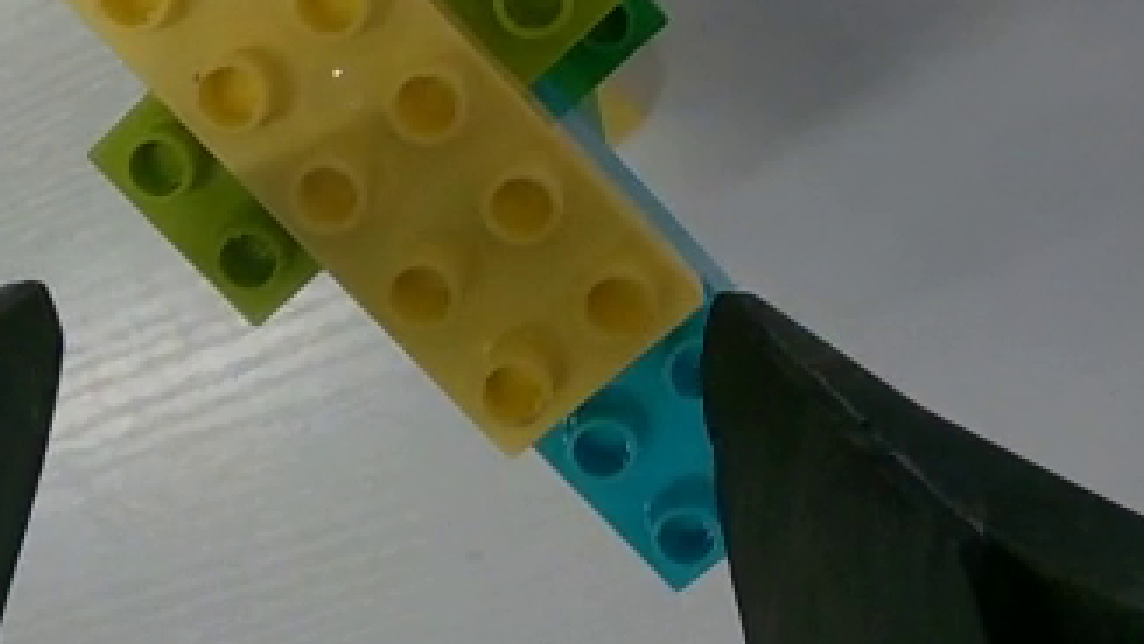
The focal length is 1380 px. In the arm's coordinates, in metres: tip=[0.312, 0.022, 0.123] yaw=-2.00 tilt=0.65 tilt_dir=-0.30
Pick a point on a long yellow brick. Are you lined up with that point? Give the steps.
Long yellow brick: at (327, 106)
Where the gripper would land if it went straight down: (392, 275)
Gap right in the image ≈ -0.008 m
Gap up in the image ≈ 0.020 m
Image right, in the arm's axes = (cos(yaw), sin(yaw)) = (cos(-2.00), sin(-2.00)) = (-0.416, -0.909)
Image up, in the arm's axes = (-sin(yaw), cos(yaw)) = (0.909, -0.416)
Move = gap right × image right + gap up × image up = -0.008 × (-0.416, -0.909) + 0.020 × (0.909, -0.416) = (0.022, -0.001) m
Goal = tip + move = (0.312, 0.022) + (0.022, -0.001) = (0.334, 0.021) m
Distance to move = √(0.022² + (-0.001)²) = 0.022 m
Lined up (within 0.02 m)? 0.022 ≥ 0.02, so no
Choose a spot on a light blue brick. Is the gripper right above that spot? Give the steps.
Light blue brick: at (641, 446)
Where the gripper would land if it went straight down: (392, 275)
Gap right in the image ≈ 0.030 m
Gap up in the image ≈ -0.025 m
Image right, in the arm's axes = (cos(yaw), sin(yaw)) = (cos(-2.00), sin(-2.00)) = (-0.416, -0.909)
Image up, in the arm's axes = (-sin(yaw), cos(yaw)) = (0.909, -0.416)
Move = gap right × image right + gap up × image up = 0.030 × (-0.416, -0.909) + (-0.025) × (0.909, -0.416) = (-0.035, -0.017) m
Goal = tip + move = (0.312, 0.022) + (-0.035, -0.017) = (0.277, 0.005) m
Distance to move = √((-0.035)² + (-0.017)²) = 0.039 m
Lined up (within 0.02 m)? 0.039 ≥ 0.02, so no
